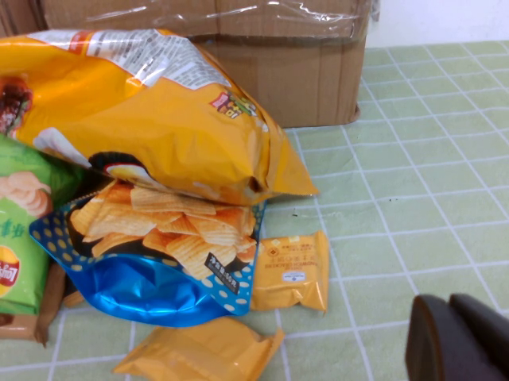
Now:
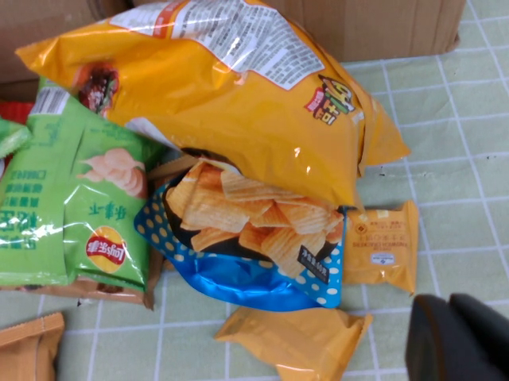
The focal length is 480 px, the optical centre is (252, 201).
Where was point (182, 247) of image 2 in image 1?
[81, 258]
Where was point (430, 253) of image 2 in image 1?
[342, 280]
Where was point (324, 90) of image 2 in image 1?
[228, 95]
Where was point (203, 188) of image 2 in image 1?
[110, 202]
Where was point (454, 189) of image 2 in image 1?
[362, 226]
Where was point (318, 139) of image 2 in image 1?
[221, 126]
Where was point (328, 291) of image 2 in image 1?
[237, 301]
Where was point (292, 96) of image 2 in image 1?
[197, 94]
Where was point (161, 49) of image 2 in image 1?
[76, 67]
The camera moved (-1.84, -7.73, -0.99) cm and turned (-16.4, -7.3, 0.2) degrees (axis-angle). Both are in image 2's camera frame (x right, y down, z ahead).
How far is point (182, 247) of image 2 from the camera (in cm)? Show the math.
In image 1: (81, 258)
Lens distortion: small
Without the rotation = (81, 258) rotated by (16.4, 7.3, -0.2) degrees = (147, 120)
Disparity in y = 120 - 247 = -127 px
Pixels from centre = 120 - 201 = -81 px
Depth = (focal length · move down - pixels from centre · move ahead) / disparity = (480 · (-7.73) - (-81) · (-0.99)) / (-127) = (-3710.4 - 80.19) / (-127) = -3790.59 / (-127) = 29.8 cm
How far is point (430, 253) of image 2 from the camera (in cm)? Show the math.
In image 1: (342, 280)
Lens distortion: small
Without the rotation = (342, 280) rotated by (16.4, 7.3, -0.2) degrees = (407, 141)
Disparity in y = 141 - 253 = -112 px
Pixels from centre = 141 - 201 = -60 px
Depth = (focal length · move down - pixels from centre · move ahead) / disparity = (480 · (-7.73) - (-60) · (-0.99)) / (-112) = (-3710.4 - 59.4) / (-112) = -3769.8 / (-112) = 33.7 cm
